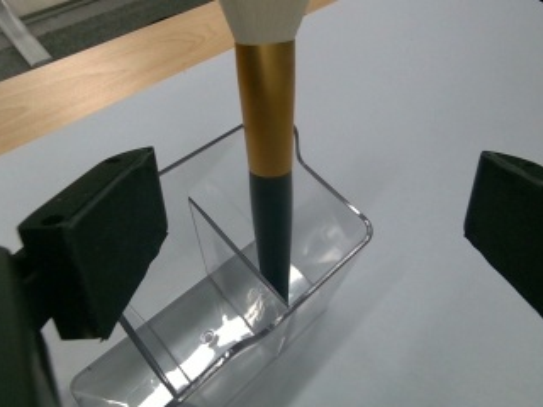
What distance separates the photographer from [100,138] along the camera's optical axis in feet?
0.870

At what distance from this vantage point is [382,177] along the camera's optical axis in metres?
0.257

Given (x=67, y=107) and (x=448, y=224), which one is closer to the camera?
(x=448, y=224)

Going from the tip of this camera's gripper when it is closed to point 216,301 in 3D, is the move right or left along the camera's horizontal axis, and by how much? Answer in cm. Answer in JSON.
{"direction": "left", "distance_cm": 4.1}

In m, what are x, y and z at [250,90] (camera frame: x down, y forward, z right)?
(-0.036, 0.118, -0.007)

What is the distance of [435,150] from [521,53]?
0.180m

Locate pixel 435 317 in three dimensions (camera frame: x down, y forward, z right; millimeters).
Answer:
(65, 204, 94)

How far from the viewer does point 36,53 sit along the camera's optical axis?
1.255m

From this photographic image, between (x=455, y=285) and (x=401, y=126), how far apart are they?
13.2 cm

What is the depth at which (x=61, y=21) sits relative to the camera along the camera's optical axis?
1.417 m

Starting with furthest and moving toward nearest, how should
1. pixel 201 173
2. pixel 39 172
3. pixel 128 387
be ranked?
pixel 39 172 > pixel 128 387 > pixel 201 173

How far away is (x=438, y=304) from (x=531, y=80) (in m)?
0.256

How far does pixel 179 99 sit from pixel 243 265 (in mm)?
197

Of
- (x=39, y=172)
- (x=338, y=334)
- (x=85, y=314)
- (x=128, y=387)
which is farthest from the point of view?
(x=39, y=172)

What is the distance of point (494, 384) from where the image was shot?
0.609 feet

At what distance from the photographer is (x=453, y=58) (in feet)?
1.108

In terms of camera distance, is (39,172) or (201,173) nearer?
(201,173)

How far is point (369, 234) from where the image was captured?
5.18 inches

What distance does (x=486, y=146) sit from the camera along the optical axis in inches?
10.95

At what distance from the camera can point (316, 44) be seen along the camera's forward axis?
337mm

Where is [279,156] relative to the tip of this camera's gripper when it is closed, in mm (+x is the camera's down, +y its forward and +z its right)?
(-12, 24, -9)

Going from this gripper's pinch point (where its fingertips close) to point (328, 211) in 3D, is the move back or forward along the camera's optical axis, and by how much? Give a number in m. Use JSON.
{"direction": "forward", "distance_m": 0.042}

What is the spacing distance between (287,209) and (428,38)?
11.98 inches

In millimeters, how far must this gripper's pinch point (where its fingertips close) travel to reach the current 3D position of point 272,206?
38

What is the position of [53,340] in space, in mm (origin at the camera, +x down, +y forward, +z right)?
(68, 189, -108)

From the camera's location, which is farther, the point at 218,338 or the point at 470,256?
the point at 470,256

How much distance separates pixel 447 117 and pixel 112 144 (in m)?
0.258
